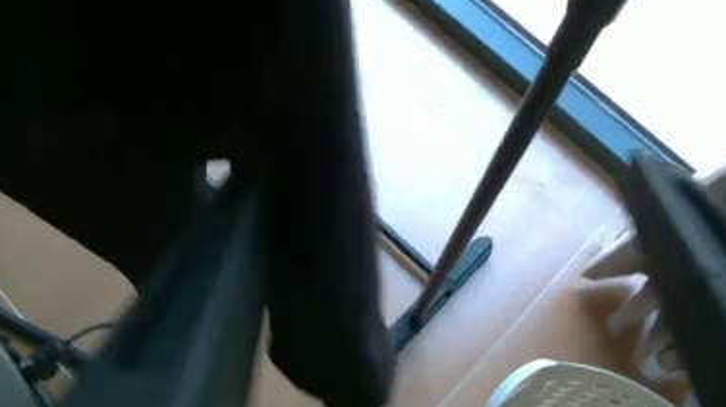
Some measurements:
Query: What's the spatial distance between the surface at <446, 8> and the surface at <6, 330>?
A: 1.0 metres B: 0.5 metres
Result: A
Query: What's the distance from my viewpoint to the surface at <607, 201>?
A: 2.6 metres B: 1.2 metres
Result: B
Query: Are the camera and the surface at <6, 330> separated by more than 0.6 metres?
A: Yes B: No
Result: A
Query: how far is it the surface at <373, 24> to the surface at <512, 359>
A: 0.8 metres B: 1.1 metres
Result: A
Query: What's the distance from my viewpoint to the surface at <512, 359>?
A: 1.1 metres B: 0.5 metres C: 2.3 metres D: 4.7 metres
Result: A
Query: Any idea how far the surface at <392, 155> is from the surface at <501, 299>?
A: 0.2 metres B: 0.3 metres
Result: B
